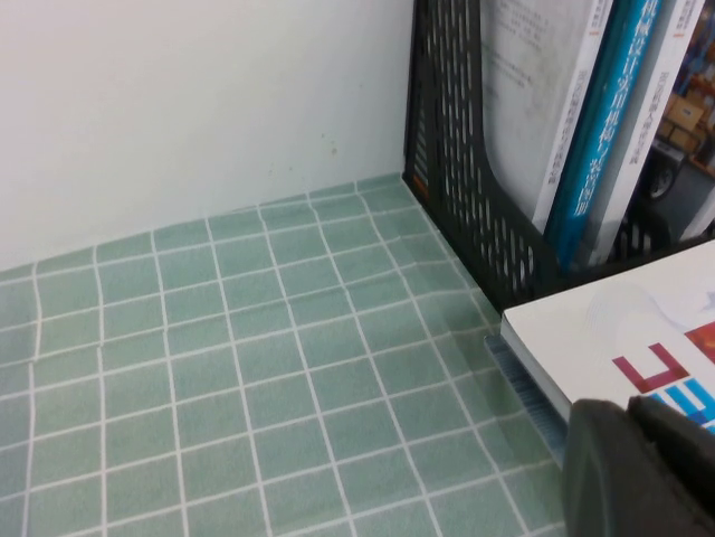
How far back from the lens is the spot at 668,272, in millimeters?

417

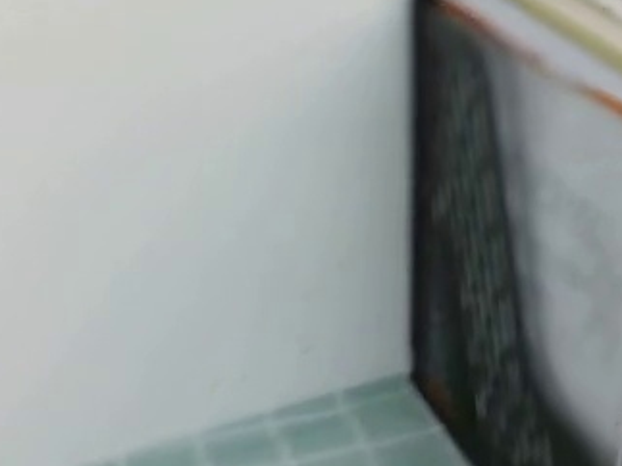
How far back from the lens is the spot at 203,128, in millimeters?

626

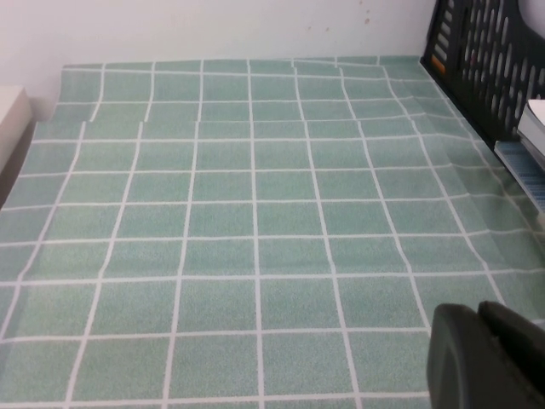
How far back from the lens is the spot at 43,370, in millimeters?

282

